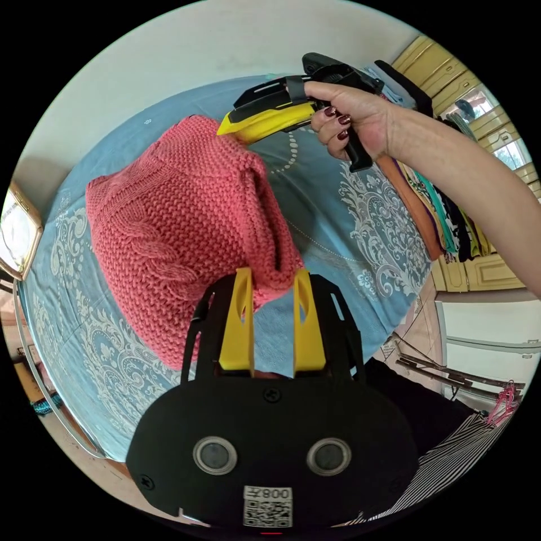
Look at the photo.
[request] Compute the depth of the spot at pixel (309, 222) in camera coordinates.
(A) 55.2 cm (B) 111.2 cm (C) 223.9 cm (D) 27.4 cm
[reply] D
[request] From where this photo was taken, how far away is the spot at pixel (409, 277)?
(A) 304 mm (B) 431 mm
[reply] A
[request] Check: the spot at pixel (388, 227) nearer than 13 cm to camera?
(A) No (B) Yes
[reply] A
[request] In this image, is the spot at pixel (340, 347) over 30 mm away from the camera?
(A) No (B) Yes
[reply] B
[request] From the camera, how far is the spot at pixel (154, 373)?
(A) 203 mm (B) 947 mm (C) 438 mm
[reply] A
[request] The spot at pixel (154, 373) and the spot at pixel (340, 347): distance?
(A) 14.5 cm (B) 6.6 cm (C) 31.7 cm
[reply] C
